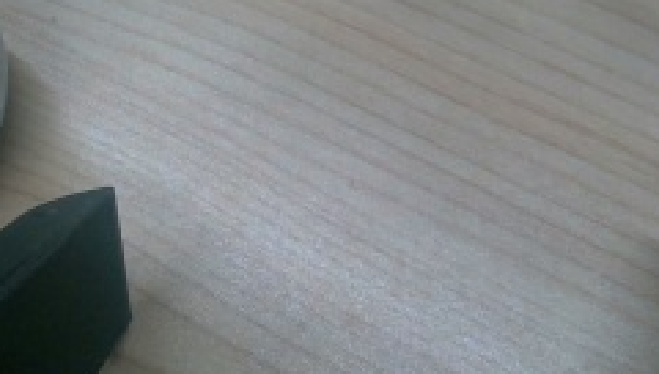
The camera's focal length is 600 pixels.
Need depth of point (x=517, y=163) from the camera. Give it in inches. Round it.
3in
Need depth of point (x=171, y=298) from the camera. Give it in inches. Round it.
3in
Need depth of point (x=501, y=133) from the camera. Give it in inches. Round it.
3in
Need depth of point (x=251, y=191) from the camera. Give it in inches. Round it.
3in
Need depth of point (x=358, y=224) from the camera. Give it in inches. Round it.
3in
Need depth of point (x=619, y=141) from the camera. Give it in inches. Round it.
3in
